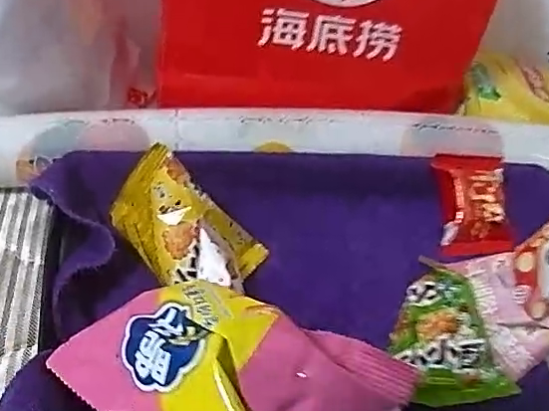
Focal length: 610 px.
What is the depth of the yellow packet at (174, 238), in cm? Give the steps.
Physical span: about 4.7 cm
Edges: (147, 265), (212, 201)
Span in the image = sqrt((212 - 147)^2 + (265 - 201)^2) = 91 px
Depth = focal length * physical span / span in the image = 610 * 4.7 / 91 = 31.5 cm
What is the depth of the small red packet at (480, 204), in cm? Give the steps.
Physical span: about 4.5 cm
Edges: (441, 208), (506, 202)
Span in the image = sqrt((506 - 441)^2 + (208 - 202)^2) = 65 px
Depth = focal length * physical span / span in the image = 610 * 4.5 / 65 = 42.2 cm
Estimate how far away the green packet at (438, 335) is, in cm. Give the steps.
Physical span: about 6.8 cm
Edges: (413, 282), (470, 403)
Span in the image = sqrt((470 - 413)^2 + (403 - 282)^2) = 134 px
Depth = focal length * physical span / span in the image = 610 * 6.8 / 134 = 31.0 cm
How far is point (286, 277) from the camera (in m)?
0.341
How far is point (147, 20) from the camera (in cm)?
45.3
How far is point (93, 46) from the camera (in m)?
0.360
